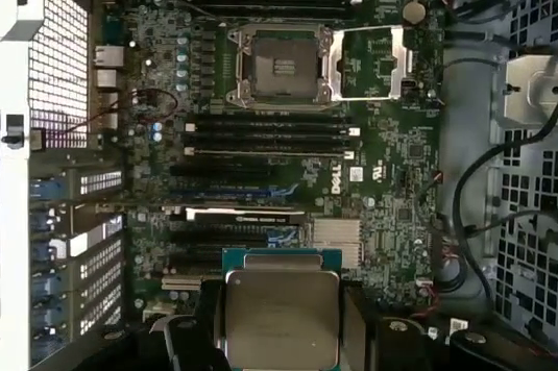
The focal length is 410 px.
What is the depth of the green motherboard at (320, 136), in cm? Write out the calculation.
Real size: about 28.8 cm
Opposite edges: (120, 143), (438, 132)
Size in pixels = sqrt((438 - 120)^2 + (143 - 132)^2) = 318 px
Distance from the camera = focal length * real size / size in pixels = 410 * 28.8 / 318 = 37.1 cm
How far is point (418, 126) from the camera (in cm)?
37.3
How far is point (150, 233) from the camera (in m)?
0.380
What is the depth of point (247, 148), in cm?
37.1
